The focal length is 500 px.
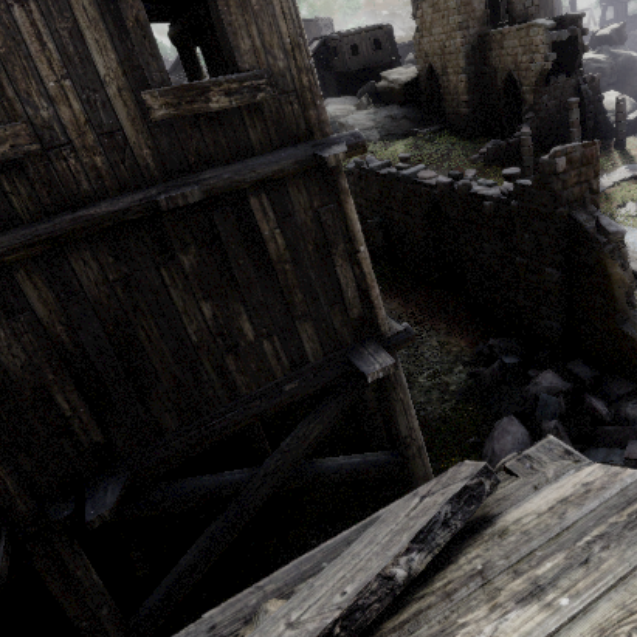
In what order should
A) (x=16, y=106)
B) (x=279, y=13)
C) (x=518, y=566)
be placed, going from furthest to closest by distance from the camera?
(x=279, y=13), (x=16, y=106), (x=518, y=566)

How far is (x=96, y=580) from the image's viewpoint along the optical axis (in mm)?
6681

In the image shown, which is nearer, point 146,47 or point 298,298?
point 146,47

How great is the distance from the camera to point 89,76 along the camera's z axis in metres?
4.74

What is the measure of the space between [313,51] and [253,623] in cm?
4644

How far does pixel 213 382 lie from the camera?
6.28 meters

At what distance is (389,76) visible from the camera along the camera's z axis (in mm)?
36180

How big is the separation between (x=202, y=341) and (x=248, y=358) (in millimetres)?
639

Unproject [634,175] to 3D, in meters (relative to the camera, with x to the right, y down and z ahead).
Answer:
(15.59, -7.03, 22.39)

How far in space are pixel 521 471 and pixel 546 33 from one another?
90.3 feet

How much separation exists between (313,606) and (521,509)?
1.15m

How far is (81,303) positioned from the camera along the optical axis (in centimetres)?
537

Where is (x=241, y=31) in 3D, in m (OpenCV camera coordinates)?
(-0.79, -3.00, 5.00)

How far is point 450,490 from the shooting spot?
2599 mm

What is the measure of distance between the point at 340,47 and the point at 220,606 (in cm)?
4520

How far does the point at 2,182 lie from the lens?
4822mm

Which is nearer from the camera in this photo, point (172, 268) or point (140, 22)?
point (140, 22)

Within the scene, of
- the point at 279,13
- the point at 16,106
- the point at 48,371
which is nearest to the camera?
the point at 16,106

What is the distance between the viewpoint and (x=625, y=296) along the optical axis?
391 inches

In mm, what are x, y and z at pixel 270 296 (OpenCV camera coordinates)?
(-560, -299, 6211)

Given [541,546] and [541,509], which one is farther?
[541,509]

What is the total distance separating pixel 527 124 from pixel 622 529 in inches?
1136

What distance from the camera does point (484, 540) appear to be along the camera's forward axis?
246cm
